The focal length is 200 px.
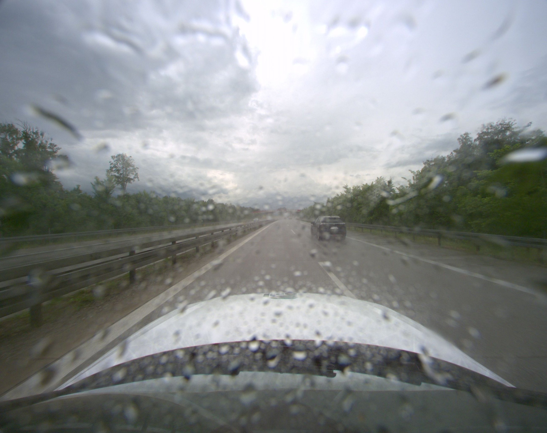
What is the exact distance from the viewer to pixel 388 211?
21413 millimetres

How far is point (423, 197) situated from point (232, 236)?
50.2 ft

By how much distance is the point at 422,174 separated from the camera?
54.8 feet

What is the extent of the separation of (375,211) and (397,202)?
19.0 feet

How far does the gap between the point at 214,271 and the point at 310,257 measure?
139 inches

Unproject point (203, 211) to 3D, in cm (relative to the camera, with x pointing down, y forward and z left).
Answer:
(-99, 5143, 1842)

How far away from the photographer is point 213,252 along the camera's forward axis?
9122mm

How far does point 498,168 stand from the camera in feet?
32.2

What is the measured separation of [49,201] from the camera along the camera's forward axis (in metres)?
17.2

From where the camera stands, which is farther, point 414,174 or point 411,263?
point 414,174

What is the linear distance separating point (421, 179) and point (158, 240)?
18.9m

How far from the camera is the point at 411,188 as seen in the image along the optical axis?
1671cm

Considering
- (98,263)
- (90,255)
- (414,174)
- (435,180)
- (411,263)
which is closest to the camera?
(90,255)

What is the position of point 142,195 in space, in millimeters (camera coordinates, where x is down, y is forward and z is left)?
(-2730, 29019, 19167)

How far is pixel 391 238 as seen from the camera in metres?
14.0

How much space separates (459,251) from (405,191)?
9.75 metres

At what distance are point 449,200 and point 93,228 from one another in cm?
3310

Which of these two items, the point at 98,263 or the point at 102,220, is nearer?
the point at 98,263

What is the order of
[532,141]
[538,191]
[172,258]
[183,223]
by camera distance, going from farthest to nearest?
1. [183,223]
2. [532,141]
3. [538,191]
4. [172,258]

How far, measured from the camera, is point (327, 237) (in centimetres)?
1106

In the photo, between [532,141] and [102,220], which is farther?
[102,220]

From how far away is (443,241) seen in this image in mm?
11955

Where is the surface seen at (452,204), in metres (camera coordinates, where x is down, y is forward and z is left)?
(-0.72, 13.90, -11.93)
